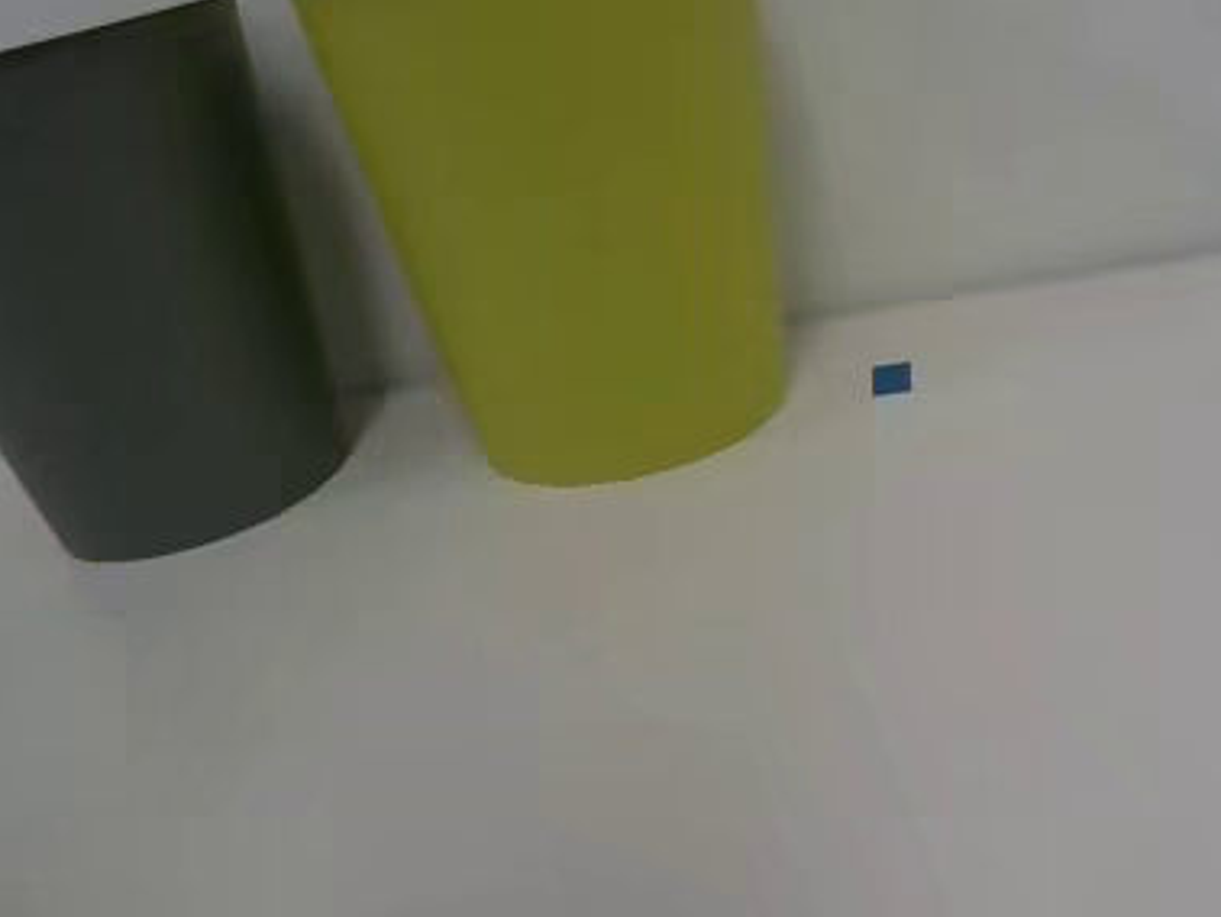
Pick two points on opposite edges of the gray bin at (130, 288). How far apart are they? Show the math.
Physical span ≈ 23.1 cm
Opposite edges: (44, 42), (182, 550)
Span in pixels = √((182 - 44)² + (550 - 42)²) = 526 px
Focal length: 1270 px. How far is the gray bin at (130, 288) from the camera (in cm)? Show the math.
Distance = focal length · physical span / span in pixels = 1270 · 23.1 / 526 = 55.8 cm
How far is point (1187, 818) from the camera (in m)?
0.327
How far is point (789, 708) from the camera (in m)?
0.404
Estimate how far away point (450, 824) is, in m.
0.388
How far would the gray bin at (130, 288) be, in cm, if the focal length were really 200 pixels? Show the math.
Distance = focal length · physical span / span in pixels = 200 · 23.1 / 526 = 8.8 cm
